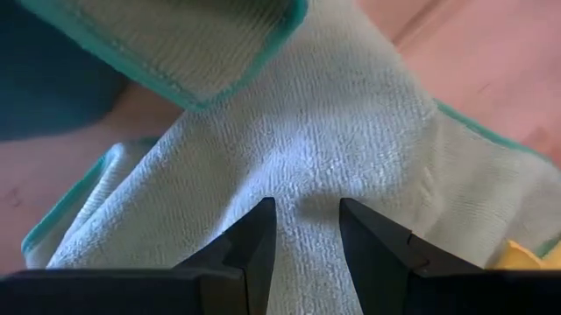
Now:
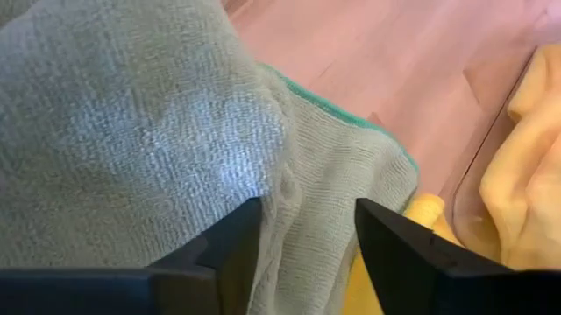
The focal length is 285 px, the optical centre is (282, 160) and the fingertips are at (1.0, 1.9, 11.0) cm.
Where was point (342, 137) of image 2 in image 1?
[489, 157]
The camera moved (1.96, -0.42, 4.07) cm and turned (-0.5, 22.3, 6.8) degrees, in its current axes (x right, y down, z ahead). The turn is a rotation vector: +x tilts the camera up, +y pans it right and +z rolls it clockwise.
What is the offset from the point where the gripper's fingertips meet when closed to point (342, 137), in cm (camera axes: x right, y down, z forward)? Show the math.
Same point in image 1: (489, 157)
Lens distortion: too large to triangulate
Estimated depth ≈ 15.3 cm
Right of the camera = (x - centre x) * depth / focal length = (342 - 282) * 15.3 / 285 = 3.2 cm
Down from the camera = (y - centre y) * depth / focal length = (137 - 160) * 15.3 / 285 = -1.2 cm
From the fingertips = (right, down, depth) - fingertips = (3.2, -1.2, 15.3) - (1.0, 1.9, 11.0) = (2.2, -3.1, 4.3) cm
Would the fingertips close on that exact spot? no
